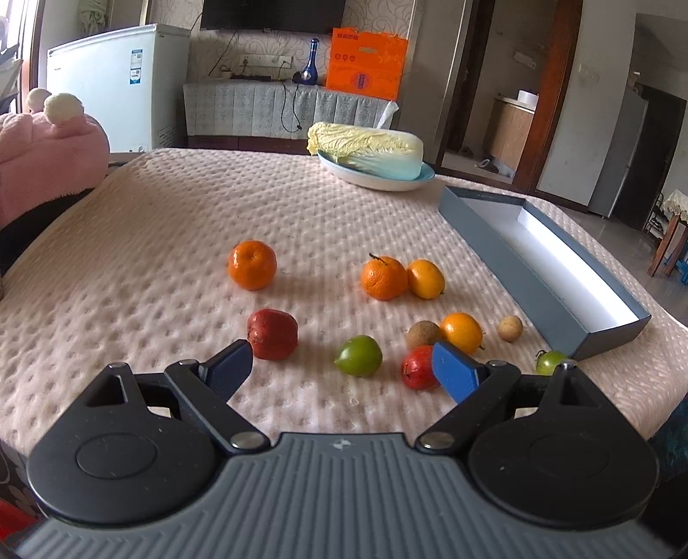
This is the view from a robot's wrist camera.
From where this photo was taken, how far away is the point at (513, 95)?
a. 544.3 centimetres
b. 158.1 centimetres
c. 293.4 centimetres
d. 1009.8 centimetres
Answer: c
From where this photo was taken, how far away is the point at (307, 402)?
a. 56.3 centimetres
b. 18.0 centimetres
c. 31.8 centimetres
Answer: b
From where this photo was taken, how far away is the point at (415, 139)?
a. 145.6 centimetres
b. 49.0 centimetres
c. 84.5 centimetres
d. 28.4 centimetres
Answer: b
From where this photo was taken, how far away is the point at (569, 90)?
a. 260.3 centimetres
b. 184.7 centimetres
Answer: b
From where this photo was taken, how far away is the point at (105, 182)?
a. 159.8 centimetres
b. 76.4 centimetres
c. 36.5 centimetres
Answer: c
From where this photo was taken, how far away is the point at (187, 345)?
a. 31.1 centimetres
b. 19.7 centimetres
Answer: b
